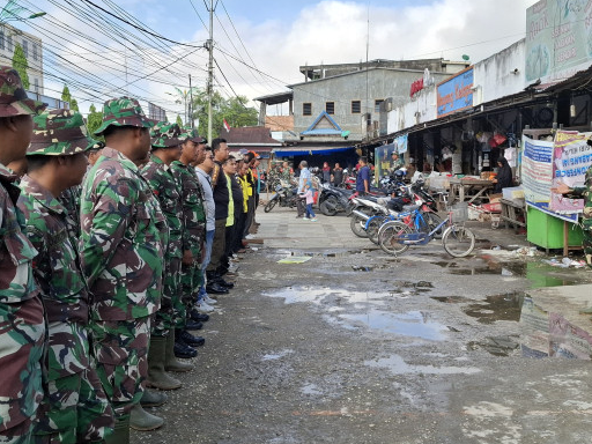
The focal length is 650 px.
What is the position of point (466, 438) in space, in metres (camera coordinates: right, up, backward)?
(1.04, -1.32, -3.99)

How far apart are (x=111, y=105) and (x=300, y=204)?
17617mm

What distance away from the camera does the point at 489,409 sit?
14.6 ft

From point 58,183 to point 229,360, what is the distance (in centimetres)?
337

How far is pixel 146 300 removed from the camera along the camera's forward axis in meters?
3.11

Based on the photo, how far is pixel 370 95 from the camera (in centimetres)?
4632

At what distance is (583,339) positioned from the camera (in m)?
6.21

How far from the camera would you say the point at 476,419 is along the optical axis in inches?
169

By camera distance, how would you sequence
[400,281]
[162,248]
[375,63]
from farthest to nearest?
1. [375,63]
2. [400,281]
3. [162,248]

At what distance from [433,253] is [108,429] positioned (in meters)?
10.4

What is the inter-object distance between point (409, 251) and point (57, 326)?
35.9ft

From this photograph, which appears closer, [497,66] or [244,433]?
[244,433]

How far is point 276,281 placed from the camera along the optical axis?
958 centimetres

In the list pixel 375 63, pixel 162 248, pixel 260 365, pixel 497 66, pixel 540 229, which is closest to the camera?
pixel 162 248

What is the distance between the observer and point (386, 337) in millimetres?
6411

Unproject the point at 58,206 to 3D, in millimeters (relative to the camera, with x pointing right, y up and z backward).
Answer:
(-904, 59, -2415)

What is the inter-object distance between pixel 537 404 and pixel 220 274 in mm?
5616

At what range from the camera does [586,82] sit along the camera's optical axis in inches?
430

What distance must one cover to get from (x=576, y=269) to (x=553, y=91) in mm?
3300

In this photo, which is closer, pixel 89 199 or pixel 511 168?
pixel 89 199

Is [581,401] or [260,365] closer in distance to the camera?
[581,401]

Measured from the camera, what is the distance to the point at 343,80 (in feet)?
153

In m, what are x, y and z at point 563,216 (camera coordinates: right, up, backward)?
(4.43, 0.08, -10.98)
